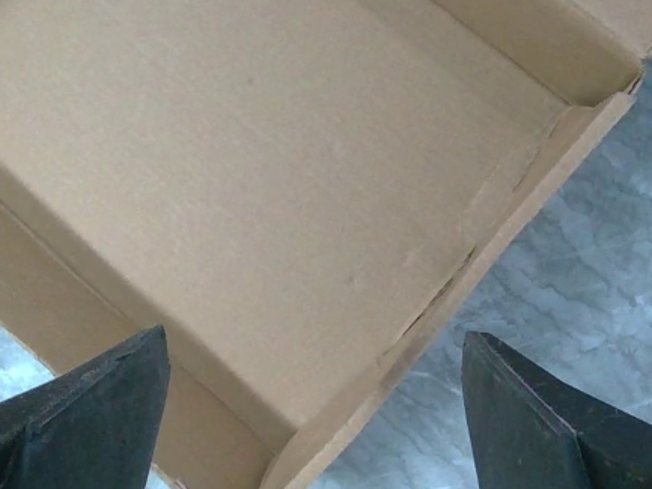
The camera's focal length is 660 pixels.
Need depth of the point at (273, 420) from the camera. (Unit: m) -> 0.268 m
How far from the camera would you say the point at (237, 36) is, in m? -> 0.263 m
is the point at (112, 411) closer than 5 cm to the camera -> no
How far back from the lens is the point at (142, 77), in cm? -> 27.3 cm
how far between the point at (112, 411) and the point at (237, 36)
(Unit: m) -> 0.186 m
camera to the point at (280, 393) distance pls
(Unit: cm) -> 26.6 cm
